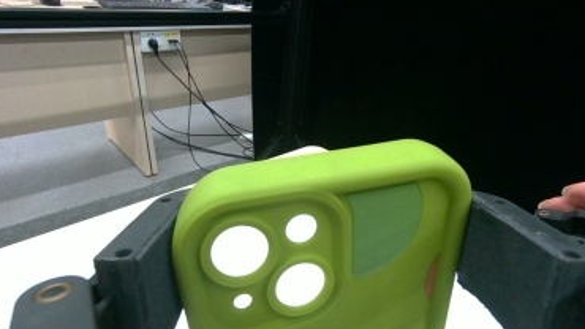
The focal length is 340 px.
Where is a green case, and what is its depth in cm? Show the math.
Position in the image: (318, 234)
Opposite edges: (174, 257), (457, 257)
Apparent span = 457 − 174 = 283 px
Physical span ≈ 7.2 cm
Distance from the camera = focal length × physical span / apparent span = 340 × 7.2 / 283 = 8.7 cm
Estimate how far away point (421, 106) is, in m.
1.080
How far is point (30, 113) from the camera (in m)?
1.292
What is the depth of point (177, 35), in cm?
145.2
